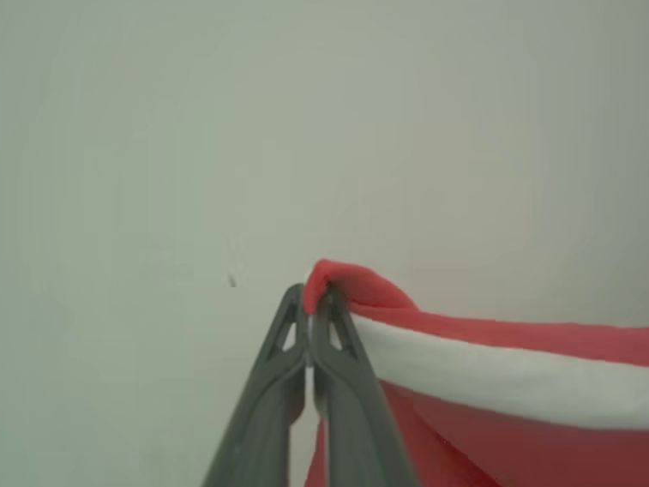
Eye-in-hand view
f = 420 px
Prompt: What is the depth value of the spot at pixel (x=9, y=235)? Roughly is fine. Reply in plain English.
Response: About 25 cm.

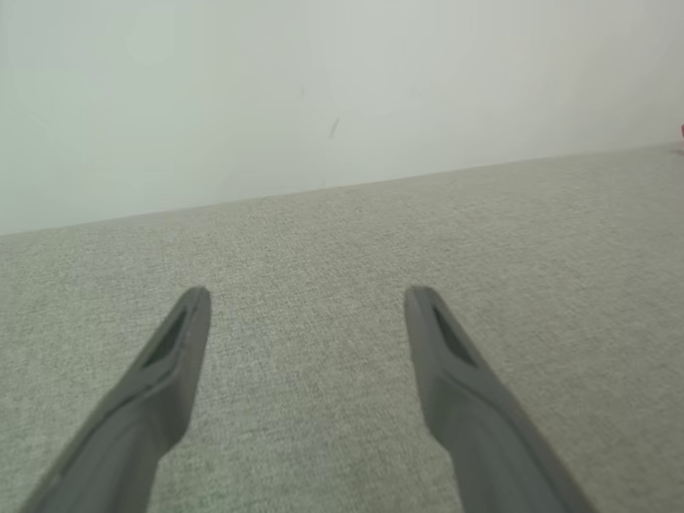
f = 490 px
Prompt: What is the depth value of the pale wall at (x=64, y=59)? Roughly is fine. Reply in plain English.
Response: About 40 cm.

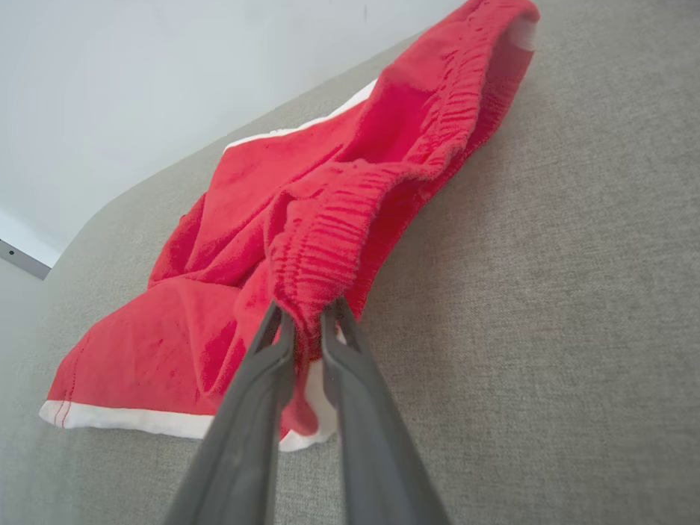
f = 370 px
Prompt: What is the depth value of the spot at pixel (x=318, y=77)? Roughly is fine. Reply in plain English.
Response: About 58 cm.

